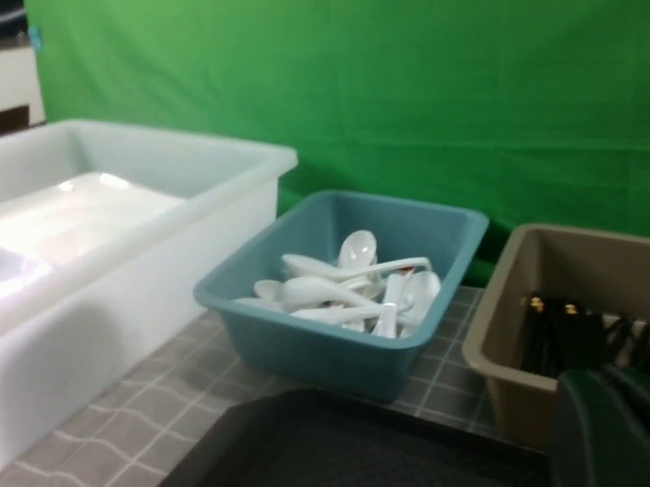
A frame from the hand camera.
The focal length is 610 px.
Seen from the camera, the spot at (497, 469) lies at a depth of 18.6 inches.
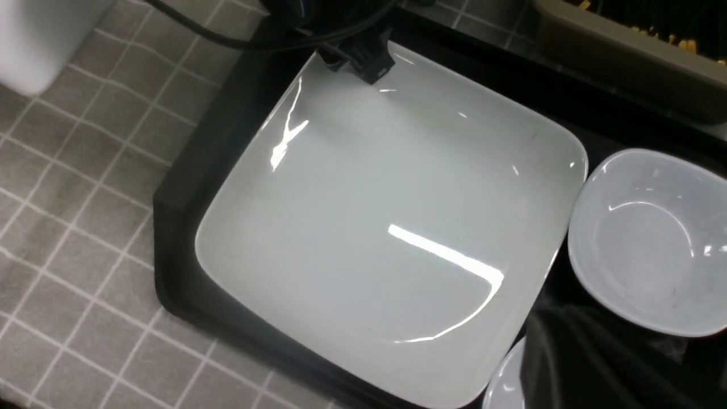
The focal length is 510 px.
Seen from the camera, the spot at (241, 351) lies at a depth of 15.0 inches.
